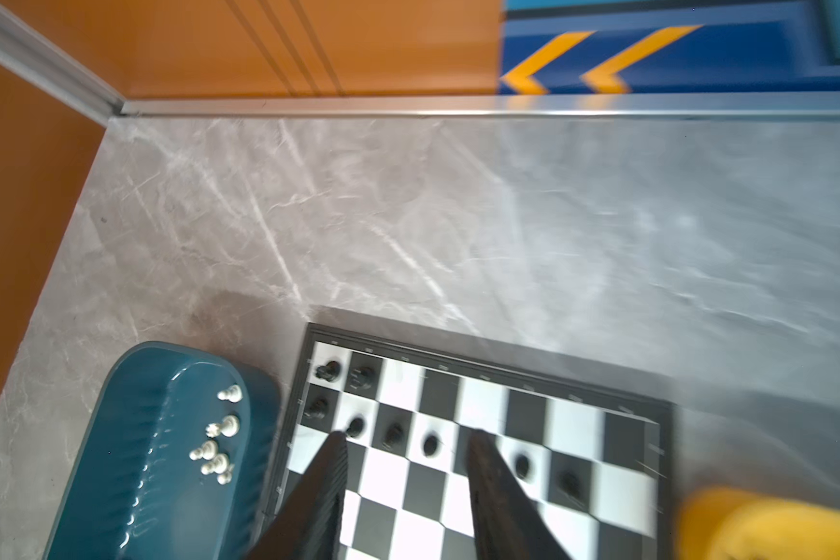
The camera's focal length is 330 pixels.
### From the camera's view, to sweep the white pawn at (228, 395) away from the gripper, do you sweep to the right?
no

### Does dragging the white pawn rightward take it away from the middle of the image?
no

